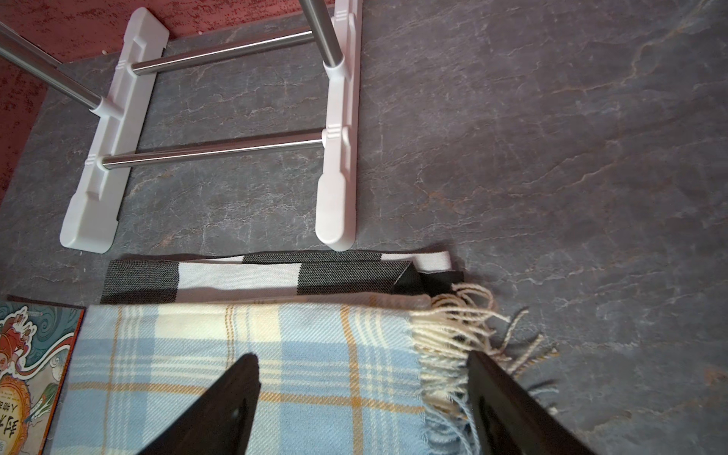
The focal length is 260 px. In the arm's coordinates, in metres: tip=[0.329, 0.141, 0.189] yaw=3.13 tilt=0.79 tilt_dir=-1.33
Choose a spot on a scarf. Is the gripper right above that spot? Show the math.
Scarf: pixel (197, 355)
Where the gripper would land: (397, 335)
Offset right in the picture ≈ -0.213 m
Offset up in the picture ≈ -0.026 m
Picture right, in the arm's axes = (cos(yaw), sin(yaw)) = (cos(3.13), sin(3.13)) = (-1.000, 0.012)
Picture up, in the arm's axes = (-sin(yaw), cos(yaw)) = (-0.012, -1.000)
Move = offset right × picture right + offset up × picture up = -0.213 × (-1.000, 0.012) + (-0.026) × (-0.012, -1.000) = (0.213, 0.023) m
Goal = tip + move = (0.329, 0.141) + (0.213, 0.023) = (0.542, 0.164) m
Length of the move = √(0.213² + 0.023²) = 0.214 m
Lined up (within 0.02 m)? 0.214 ≥ 0.02, so no
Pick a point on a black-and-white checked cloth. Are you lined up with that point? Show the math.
Black-and-white checked cloth: pixel (236, 271)
Where the gripper would land: (397, 335)
Offset right in the picture ≈ -0.196 m
Offset up in the picture ≈ 0.058 m
Picture right, in the arm's axes = (cos(yaw), sin(yaw)) = (cos(3.13), sin(3.13)) = (-1.000, 0.012)
Picture up, in the arm's axes = (-sin(yaw), cos(yaw)) = (-0.012, -1.000)
Move = offset right × picture right + offset up × picture up = -0.196 × (-1.000, 0.012) + 0.058 × (-0.012, -1.000) = (0.195, -0.060) m
Goal = tip + move = (0.329, 0.141) + (0.195, -0.060) = (0.524, 0.081) m
Length of the move = √(0.195² + (-0.060)²) = 0.204 m
Lined up (within 0.02 m)? 0.204 ≥ 0.02, so no
